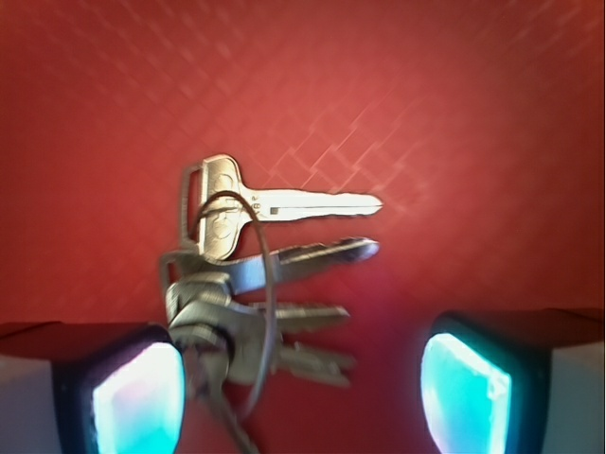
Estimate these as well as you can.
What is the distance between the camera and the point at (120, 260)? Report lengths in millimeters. 99 mm
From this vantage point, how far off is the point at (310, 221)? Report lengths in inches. 3.6 in
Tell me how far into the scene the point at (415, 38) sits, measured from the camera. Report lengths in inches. 3.4 in
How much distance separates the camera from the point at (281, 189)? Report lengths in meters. 0.091 m
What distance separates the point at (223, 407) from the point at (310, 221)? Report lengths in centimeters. 6.2 cm
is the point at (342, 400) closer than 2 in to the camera no
